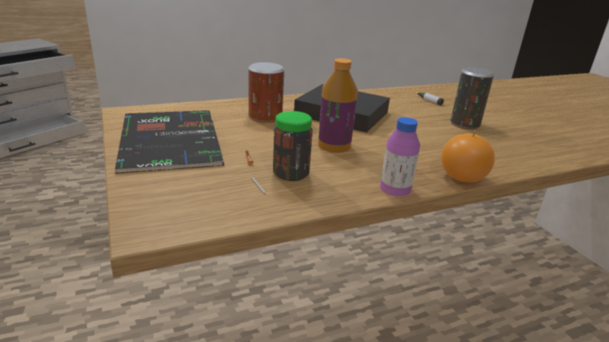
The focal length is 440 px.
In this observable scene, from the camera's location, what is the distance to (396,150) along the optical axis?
2.134ft

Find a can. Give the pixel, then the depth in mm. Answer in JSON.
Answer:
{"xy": [471, 98], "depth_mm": 924}

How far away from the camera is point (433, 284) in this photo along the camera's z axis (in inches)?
56.98

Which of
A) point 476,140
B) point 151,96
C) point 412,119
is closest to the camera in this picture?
point 412,119

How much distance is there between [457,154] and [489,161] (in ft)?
0.168

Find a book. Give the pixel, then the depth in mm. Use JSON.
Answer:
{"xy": [168, 141], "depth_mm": 786}

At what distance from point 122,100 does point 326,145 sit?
2.481 ft

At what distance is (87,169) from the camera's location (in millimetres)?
1993

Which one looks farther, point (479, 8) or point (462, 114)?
point (479, 8)

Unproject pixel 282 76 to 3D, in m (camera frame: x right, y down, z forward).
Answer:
(-0.044, -0.193, 0.896)

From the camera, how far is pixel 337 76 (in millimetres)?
760

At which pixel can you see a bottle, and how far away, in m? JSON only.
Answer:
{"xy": [401, 158], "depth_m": 0.652}

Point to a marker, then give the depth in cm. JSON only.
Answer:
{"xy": [431, 98], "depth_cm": 110.2}

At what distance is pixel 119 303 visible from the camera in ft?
4.246

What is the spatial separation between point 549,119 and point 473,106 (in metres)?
0.260

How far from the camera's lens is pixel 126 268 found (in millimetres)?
527

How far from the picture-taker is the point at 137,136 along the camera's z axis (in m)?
0.799

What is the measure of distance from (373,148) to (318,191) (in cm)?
20.7

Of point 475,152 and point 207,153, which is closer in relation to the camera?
point 475,152

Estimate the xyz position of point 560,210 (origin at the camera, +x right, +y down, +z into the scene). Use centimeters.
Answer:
(100.0, 15.4, 170.5)

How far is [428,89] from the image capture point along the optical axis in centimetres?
121.7
